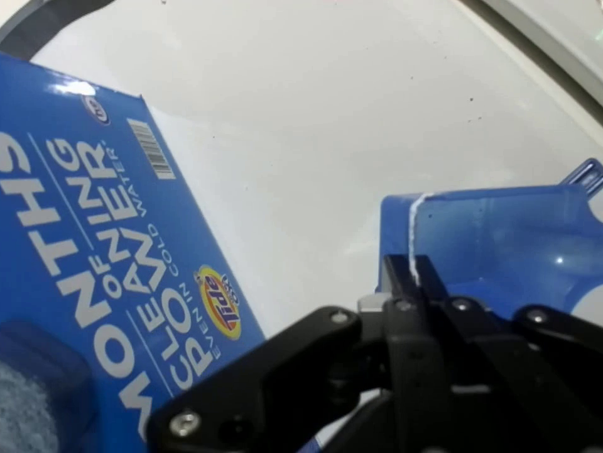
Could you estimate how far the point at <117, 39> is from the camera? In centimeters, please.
32.4 centimeters.

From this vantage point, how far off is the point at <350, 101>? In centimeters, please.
30.3 centimeters.

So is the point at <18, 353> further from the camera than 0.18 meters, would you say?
No.

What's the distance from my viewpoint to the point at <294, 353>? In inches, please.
4.1 inches.

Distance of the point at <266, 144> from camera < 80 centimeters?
Yes.

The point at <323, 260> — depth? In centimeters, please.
31.8 centimeters.

